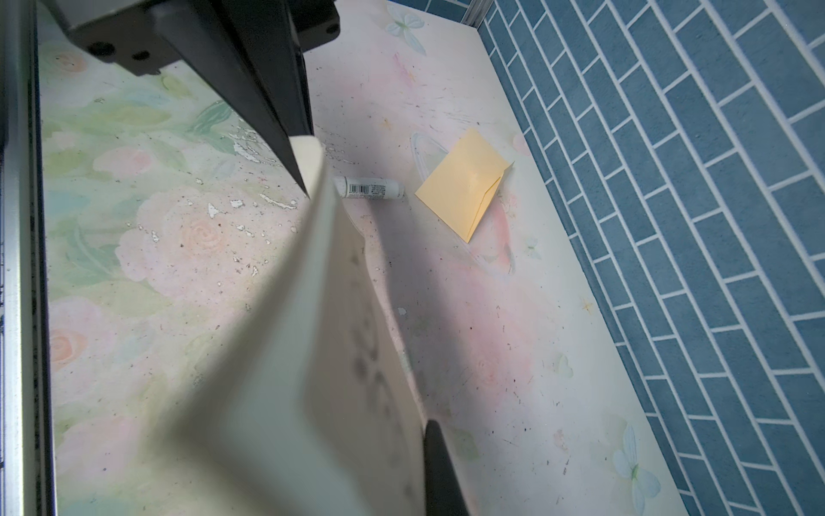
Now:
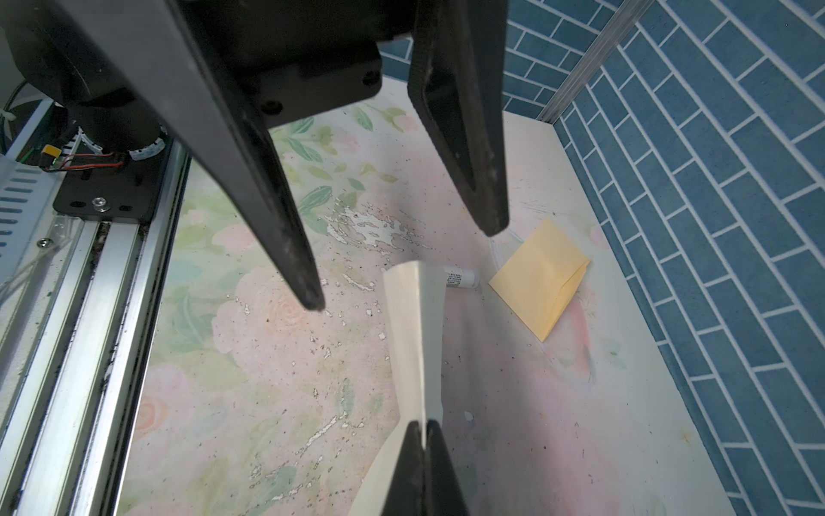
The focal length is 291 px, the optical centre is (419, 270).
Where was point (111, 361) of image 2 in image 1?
[2, 303]
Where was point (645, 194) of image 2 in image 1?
[560, 97]
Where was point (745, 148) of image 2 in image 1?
[639, 41]
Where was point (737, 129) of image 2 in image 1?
[633, 21]
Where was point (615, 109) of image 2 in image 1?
[533, 6]
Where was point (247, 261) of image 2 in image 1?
[143, 186]
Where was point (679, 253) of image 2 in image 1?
[587, 152]
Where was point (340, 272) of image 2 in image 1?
[258, 192]
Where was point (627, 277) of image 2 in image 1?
[546, 182]
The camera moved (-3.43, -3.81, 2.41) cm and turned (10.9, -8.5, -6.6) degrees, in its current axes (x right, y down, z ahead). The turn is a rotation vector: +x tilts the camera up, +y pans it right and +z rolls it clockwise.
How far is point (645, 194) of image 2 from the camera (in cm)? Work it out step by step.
Same point in image 1: (560, 97)
Lens distortion: small, but non-square pixels can throw off triangulation
Depth by eye: about 56.4 cm
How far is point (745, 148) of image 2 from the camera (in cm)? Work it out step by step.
Same point in image 1: (639, 41)
Lens distortion: small, but non-square pixels can throw off triangulation
Depth by eye: about 43.8 cm
